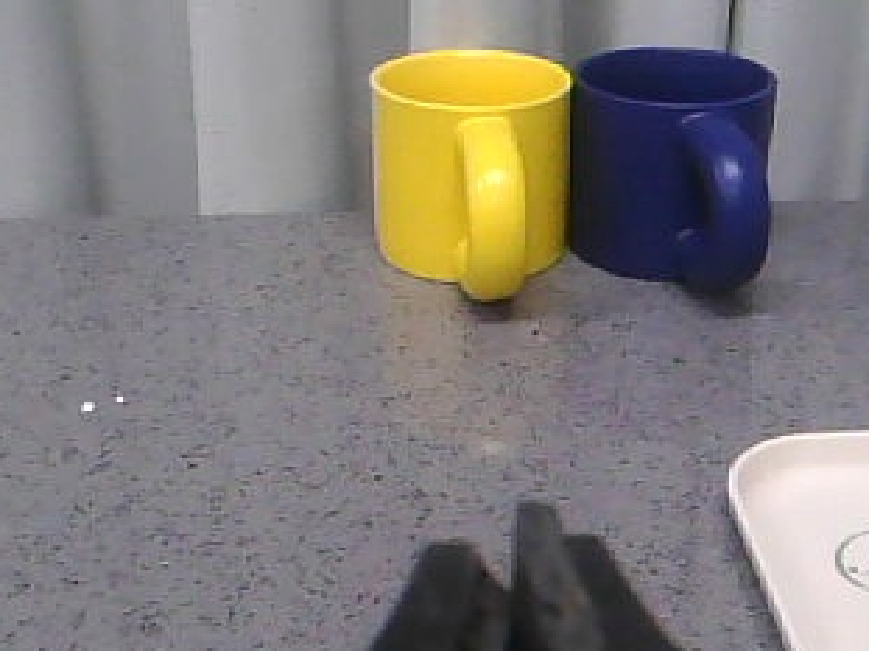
Operator: Which side of the frame should the arm head for if it wants to avoid the blue mug at [674, 127]: right or left?
[a] right
[b] left
Robot: [b] left
Operator: To give the yellow mug at [468, 121] more sideways clearance from the blue mug at [674, 127], which way should the yellow mug at [468, 121] be slid in the image, left or right?
[a] left
[b] right
Robot: [a] left
